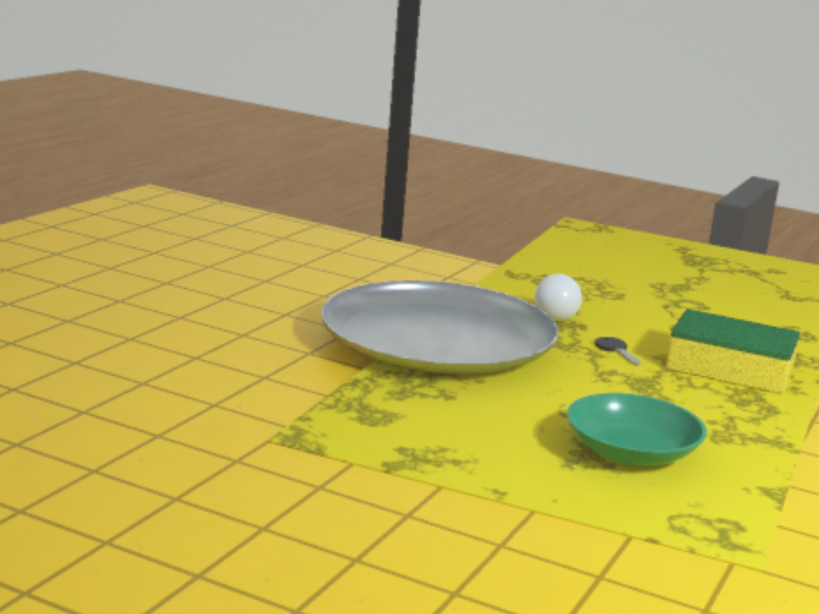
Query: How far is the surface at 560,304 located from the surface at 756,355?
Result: 6.8 inches.
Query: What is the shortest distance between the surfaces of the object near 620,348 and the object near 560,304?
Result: 1.4 inches.
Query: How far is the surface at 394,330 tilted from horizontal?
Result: 0 degrees.
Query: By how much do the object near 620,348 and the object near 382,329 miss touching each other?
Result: 1.5 inches.
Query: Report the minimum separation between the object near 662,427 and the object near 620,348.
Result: 4.4 inches.
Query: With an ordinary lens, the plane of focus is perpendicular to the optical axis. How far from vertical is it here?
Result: 19 degrees.
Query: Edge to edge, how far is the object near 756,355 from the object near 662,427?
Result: 4.5 inches.
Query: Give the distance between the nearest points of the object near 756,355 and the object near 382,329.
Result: 3.4 inches.
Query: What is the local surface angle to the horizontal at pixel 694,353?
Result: 89 degrees.
